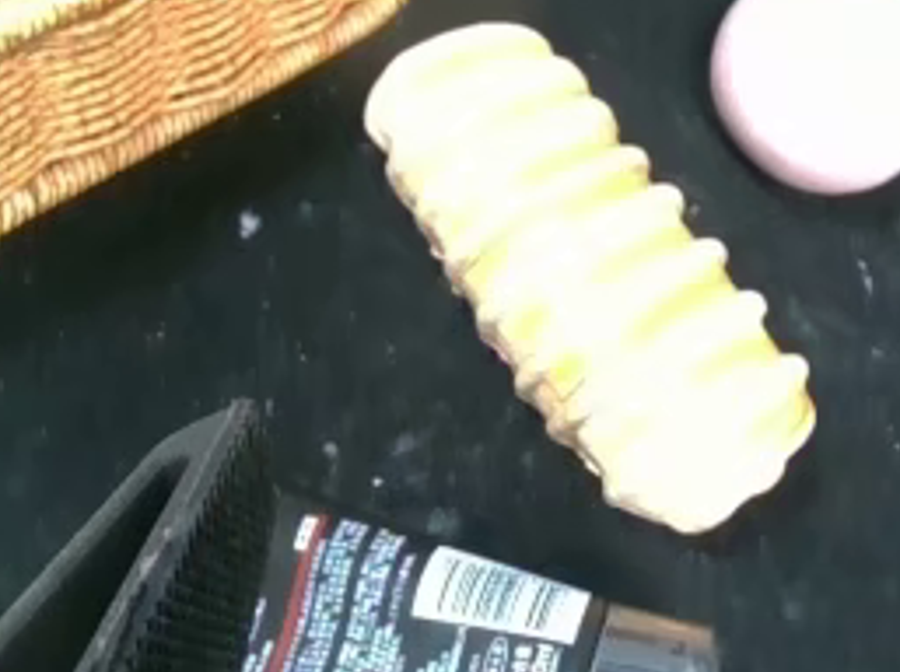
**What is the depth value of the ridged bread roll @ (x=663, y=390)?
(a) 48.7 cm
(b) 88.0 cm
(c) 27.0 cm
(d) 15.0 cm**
(c) 27.0 cm

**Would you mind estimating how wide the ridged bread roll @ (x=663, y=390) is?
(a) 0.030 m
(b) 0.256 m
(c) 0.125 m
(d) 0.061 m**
(d) 0.061 m

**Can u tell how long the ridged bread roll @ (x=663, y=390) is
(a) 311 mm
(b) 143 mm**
(b) 143 mm

